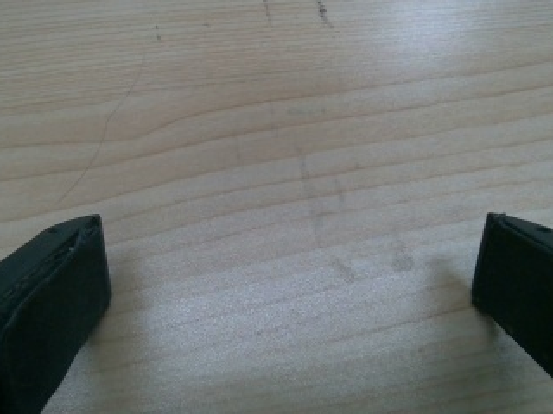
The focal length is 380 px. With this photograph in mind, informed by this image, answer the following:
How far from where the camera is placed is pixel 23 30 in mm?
138

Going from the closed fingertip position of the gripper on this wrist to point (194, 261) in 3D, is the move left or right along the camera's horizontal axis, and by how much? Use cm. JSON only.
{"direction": "left", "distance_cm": 2.4}

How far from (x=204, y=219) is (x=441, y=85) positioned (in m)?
0.09

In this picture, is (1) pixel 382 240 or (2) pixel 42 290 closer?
(2) pixel 42 290

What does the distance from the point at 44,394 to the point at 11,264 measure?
2.3 cm

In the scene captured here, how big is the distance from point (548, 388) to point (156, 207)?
0.11 metres

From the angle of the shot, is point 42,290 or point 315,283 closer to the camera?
point 42,290

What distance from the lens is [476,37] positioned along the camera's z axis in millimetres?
144

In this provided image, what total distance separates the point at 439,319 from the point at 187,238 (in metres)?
0.07

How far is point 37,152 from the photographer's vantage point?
0.375ft

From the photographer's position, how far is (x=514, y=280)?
0.08 m

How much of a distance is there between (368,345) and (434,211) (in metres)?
0.04

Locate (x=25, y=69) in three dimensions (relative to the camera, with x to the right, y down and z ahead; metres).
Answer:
(-0.091, -0.050, 0.129)

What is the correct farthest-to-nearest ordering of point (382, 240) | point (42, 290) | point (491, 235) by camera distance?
point (382, 240)
point (491, 235)
point (42, 290)

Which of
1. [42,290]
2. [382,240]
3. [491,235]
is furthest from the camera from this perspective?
[382,240]

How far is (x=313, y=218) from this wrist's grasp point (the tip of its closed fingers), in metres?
0.01

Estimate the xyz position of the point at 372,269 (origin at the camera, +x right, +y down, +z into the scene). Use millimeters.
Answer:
(25, 17, 102)

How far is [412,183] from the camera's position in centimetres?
11.5

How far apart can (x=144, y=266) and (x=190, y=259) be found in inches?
0.50

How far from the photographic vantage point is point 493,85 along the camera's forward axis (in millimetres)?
133

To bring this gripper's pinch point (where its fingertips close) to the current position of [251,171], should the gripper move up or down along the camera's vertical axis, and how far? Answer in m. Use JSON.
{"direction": "up", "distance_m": 0.018}

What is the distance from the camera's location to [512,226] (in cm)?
7.8

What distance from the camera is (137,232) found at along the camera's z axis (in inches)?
4.10

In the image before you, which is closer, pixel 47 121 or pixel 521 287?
pixel 521 287

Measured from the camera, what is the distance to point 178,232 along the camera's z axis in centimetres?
10.5

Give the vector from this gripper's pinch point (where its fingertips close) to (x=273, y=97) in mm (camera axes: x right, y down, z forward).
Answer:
(-3, -45, 14)

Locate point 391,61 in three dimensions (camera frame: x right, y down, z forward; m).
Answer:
(0.041, -0.052, 0.137)
